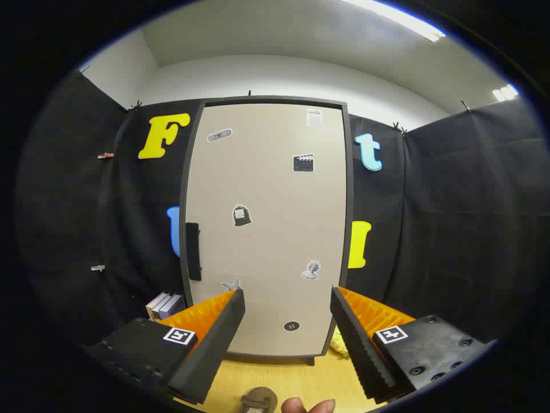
between the point at x=419, y=197 and the point at x=149, y=217 which is further from camera
As for the point at x=419, y=197 and the point at x=149, y=217, the farther away is the point at x=419, y=197.
What distance separates the point at x=425, y=311 from the camera?
The depth at the point at x=425, y=311 is 717 mm.
I need to know if the point at x=356, y=214 is closer than 800 mm to the camera. (Y/N)
N
Give me the range from the camera to the point at x=147, y=248.
From the viewpoint of this photo, the point at x=147, y=248 is 718 mm away.
In this picture, how far from the camera is the point at x=403, y=177?
The z-distance from the camera to the point at x=403, y=177 is 1147 mm.
Tell me the distance from the viewpoint to the point at x=140, y=219.
The camera is separated from the point at x=140, y=219 by 727 mm.
